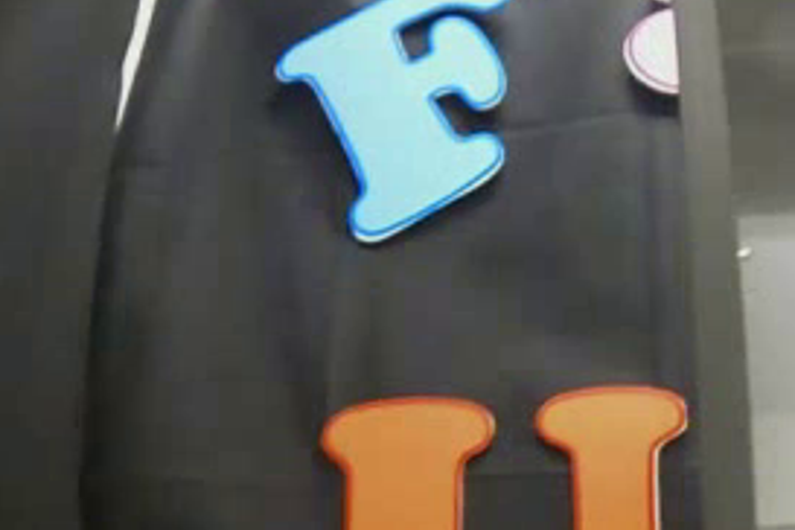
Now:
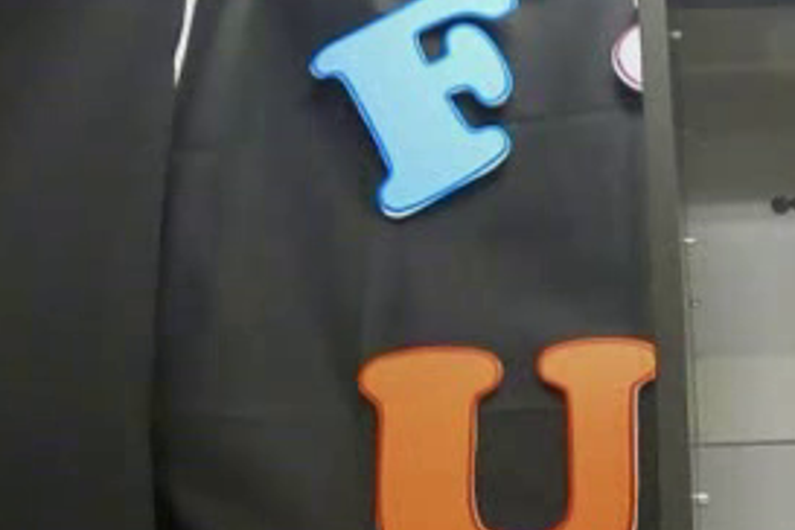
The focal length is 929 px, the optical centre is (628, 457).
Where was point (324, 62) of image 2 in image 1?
[291, 64]
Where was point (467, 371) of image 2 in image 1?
[452, 426]
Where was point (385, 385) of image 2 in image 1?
[355, 442]
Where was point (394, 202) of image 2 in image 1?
[368, 224]
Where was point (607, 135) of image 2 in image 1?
[617, 143]
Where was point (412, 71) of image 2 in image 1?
[391, 71]
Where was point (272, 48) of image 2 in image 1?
[234, 50]
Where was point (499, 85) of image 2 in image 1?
[491, 86]
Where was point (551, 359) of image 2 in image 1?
[554, 412]
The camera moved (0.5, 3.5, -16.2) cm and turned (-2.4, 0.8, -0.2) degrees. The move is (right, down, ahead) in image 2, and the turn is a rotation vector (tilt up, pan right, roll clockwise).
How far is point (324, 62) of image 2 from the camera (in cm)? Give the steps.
Same point in image 1: (291, 64)
Lens distortion: too large to triangulate
Estimated depth ≈ 99.0 cm
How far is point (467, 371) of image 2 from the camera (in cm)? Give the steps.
Same point in image 1: (452, 426)
Lens distortion: too large to triangulate
Estimated depth ≈ 90.8 cm
